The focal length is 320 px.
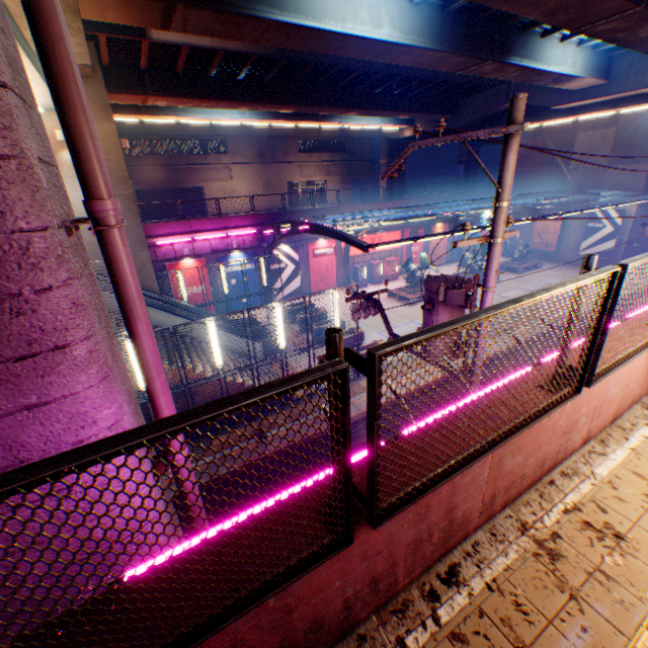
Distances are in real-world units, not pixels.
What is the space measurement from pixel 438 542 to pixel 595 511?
171 cm

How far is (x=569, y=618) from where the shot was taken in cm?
235

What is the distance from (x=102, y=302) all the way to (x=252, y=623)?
2.96 meters

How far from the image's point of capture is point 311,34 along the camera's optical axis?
1154 cm

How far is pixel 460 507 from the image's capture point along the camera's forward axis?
259cm

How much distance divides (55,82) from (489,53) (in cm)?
1943

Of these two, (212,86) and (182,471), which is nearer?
(182,471)

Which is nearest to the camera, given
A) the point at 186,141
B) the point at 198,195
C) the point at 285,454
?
the point at 285,454

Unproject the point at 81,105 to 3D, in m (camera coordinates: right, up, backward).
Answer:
(-1.70, 1.53, -2.27)

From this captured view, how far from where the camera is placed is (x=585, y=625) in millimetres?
2307

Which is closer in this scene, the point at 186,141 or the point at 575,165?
the point at 575,165

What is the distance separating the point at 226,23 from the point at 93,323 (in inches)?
494

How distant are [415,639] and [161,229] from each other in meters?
23.4

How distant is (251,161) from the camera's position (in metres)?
41.7

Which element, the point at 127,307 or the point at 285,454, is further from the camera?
the point at 285,454

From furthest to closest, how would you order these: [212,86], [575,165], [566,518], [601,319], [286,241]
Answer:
[575,165] → [286,241] → [212,86] → [566,518] → [601,319]

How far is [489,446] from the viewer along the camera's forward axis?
2420 millimetres

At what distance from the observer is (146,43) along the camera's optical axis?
15.0m

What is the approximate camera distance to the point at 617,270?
2490 mm

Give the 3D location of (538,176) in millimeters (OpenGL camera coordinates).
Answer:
(22410, 15417, -33906)

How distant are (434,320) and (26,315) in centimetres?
585

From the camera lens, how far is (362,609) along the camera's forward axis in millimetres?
2309

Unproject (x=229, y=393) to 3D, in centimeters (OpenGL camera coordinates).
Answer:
(-383, -281, -1311)
